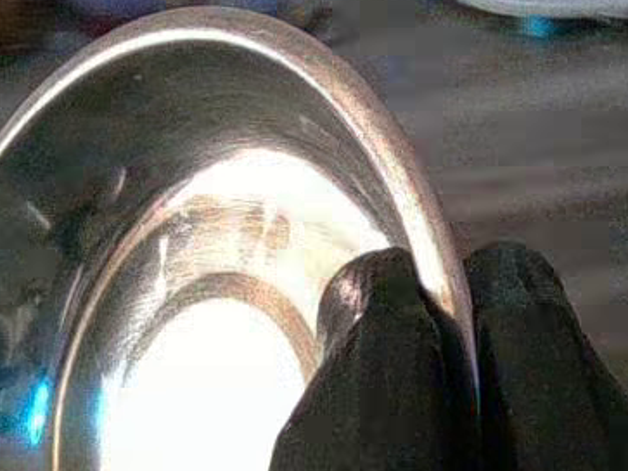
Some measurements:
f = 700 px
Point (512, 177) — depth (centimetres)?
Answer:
25.8
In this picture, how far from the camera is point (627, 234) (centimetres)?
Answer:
21.5
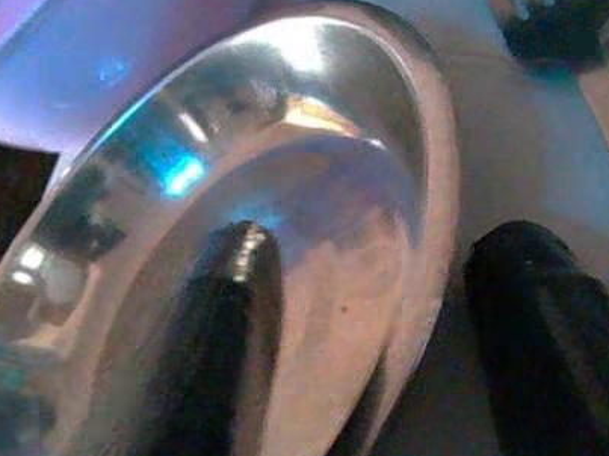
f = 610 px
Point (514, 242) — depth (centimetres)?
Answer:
8.8
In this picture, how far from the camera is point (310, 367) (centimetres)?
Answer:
12.8
